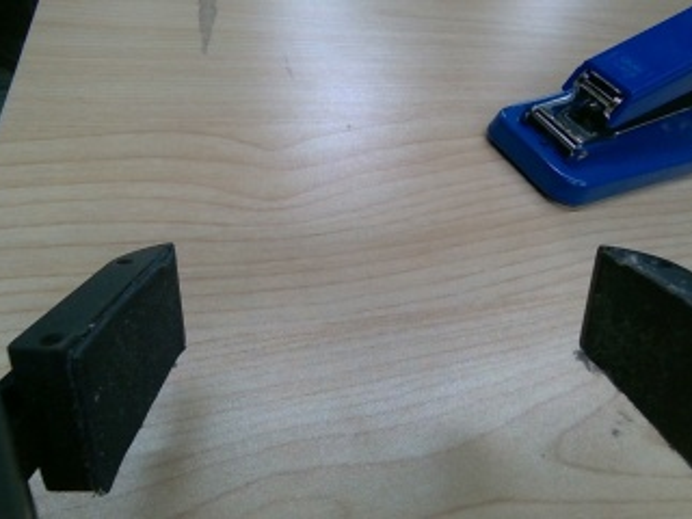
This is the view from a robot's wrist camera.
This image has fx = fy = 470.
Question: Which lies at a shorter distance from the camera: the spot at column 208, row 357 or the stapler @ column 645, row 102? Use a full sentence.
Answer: Depth-wise, of the spot at column 208, row 357 and the stapler @ column 645, row 102, the nearer is the spot at column 208, row 357.

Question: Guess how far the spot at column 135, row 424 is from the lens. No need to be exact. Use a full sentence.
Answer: The spot at column 135, row 424 has a depth from the camera of 8 centimetres.

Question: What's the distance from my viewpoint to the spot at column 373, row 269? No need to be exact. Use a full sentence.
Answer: The image puts the spot at column 373, row 269 at a depth of 14 centimetres.

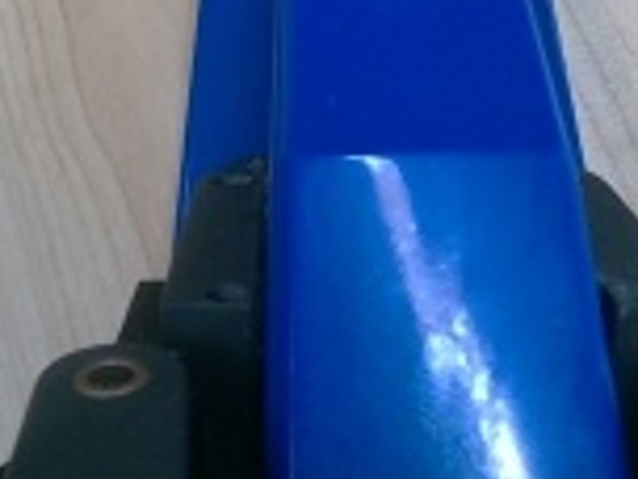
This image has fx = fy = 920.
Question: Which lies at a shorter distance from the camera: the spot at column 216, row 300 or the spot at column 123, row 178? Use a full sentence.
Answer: Depth-wise, of the spot at column 216, row 300 and the spot at column 123, row 178, the nearer is the spot at column 216, row 300.

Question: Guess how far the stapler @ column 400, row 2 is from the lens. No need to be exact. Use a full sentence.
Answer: The stapler @ column 400, row 2 has a depth from the camera of 9 centimetres.

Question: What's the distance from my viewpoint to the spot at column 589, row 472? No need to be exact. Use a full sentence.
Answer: The image puts the spot at column 589, row 472 at a depth of 7 centimetres.

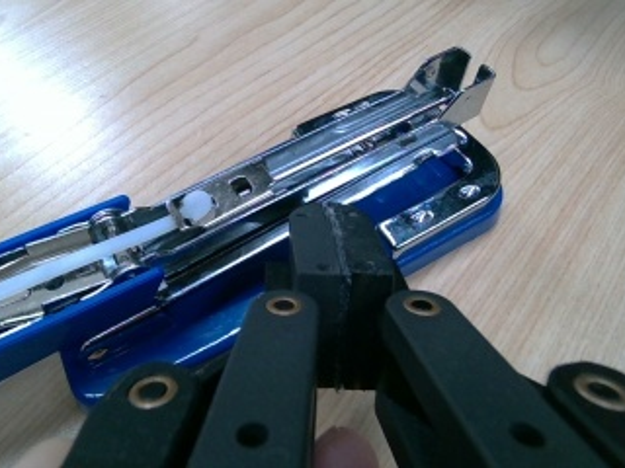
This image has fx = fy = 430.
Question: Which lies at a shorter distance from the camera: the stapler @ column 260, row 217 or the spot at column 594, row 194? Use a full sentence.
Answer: Depth-wise, of the stapler @ column 260, row 217 and the spot at column 594, row 194, the nearer is the stapler @ column 260, row 217.

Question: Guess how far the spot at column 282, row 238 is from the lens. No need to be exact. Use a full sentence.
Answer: The spot at column 282, row 238 has a depth from the camera of 10 centimetres.

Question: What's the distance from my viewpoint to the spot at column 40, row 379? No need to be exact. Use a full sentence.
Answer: The image puts the spot at column 40, row 379 at a depth of 10 centimetres.

